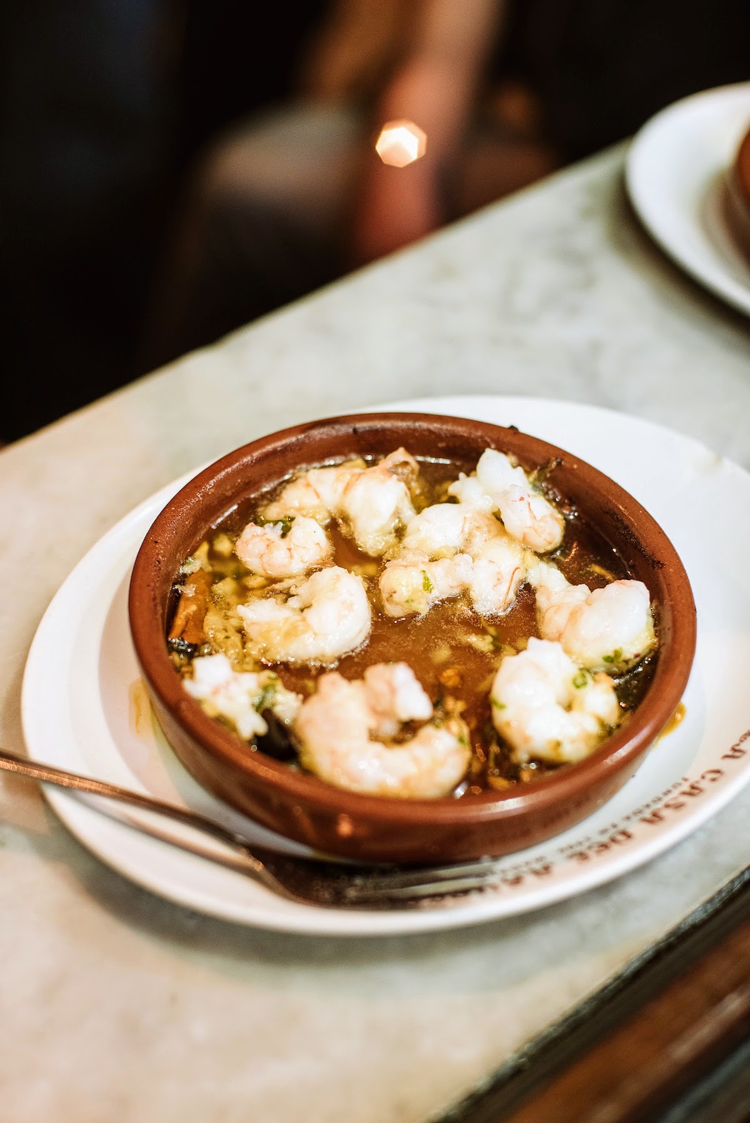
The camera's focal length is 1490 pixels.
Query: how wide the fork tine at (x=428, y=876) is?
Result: 5 mm
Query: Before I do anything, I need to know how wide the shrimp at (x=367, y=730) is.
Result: 35 mm
